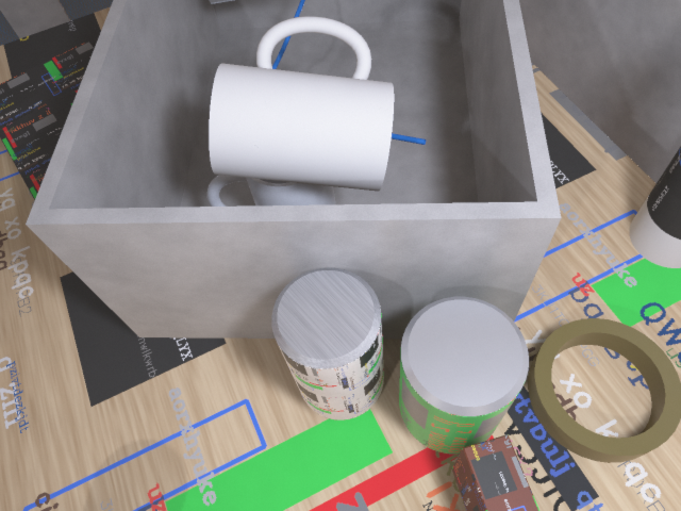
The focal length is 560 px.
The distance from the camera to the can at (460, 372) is 13 inches.
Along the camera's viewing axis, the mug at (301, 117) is 13 inches out.
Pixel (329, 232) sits 12 inches from the camera.
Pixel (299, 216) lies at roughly 12 inches from the camera.
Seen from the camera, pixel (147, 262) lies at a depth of 14 inches.
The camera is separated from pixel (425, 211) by 12 inches.
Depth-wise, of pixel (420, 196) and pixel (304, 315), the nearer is pixel (304, 315).
